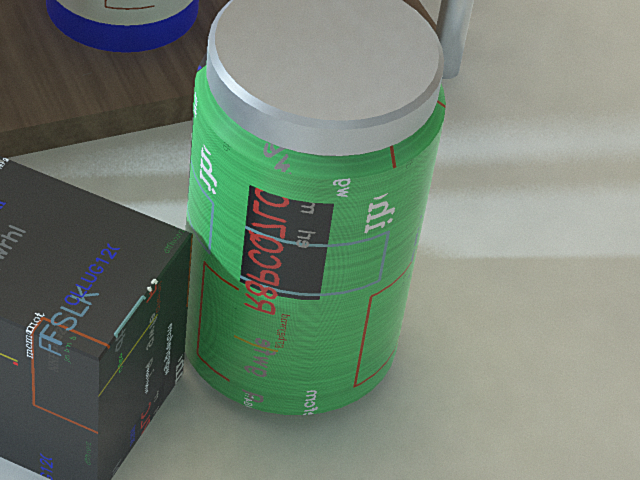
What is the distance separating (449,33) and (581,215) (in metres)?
0.10

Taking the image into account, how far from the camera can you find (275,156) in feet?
1.77

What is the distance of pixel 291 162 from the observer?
540 mm

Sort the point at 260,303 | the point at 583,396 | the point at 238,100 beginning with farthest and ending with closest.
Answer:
the point at 583,396
the point at 260,303
the point at 238,100

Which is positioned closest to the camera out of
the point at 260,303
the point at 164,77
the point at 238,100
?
the point at 238,100

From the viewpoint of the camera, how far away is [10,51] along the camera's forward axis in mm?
734

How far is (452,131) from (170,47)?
12.7 centimetres

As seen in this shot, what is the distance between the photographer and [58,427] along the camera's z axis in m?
0.58

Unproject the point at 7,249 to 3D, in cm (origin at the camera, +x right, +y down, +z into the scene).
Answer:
(-10.3, 0.3, 57.2)

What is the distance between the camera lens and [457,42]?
2.489 ft

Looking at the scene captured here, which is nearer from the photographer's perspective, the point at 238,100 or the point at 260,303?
the point at 238,100

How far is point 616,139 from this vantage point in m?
0.76

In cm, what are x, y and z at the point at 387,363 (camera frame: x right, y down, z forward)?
(2.5, 4.6, 63.7)

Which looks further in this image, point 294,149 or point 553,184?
point 553,184

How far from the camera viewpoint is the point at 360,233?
562 millimetres

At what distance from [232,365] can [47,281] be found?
3.25 inches

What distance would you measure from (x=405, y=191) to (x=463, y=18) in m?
0.21

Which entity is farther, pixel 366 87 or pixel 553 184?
pixel 553 184

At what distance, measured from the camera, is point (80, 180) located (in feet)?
2.31

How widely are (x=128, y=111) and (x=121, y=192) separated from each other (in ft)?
0.12

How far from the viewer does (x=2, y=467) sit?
1.981ft

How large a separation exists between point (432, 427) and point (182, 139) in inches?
6.92

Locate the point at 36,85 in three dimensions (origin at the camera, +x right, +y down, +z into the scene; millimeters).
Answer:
(-118, -64, 720)
